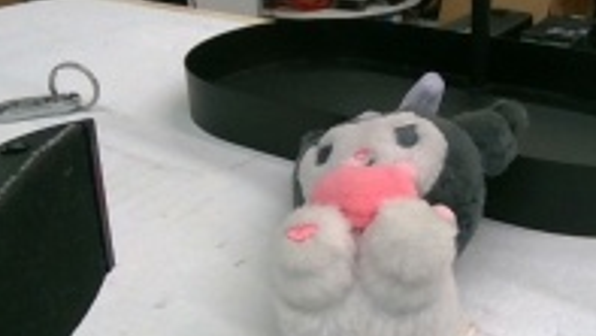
(1) Find the depth of the spot at pixel [346, 201].
Solution: I'd estimate 17.3cm.
(2) the camera and the spot at pixel [31, 107] more than 87cm apart?
Solution: no
(3) Is the spot at pixel [491, 307] nearer the camera than the spot at pixel [440, 210], or is it the reverse?
Solution: The spot at pixel [440, 210] is nearer.
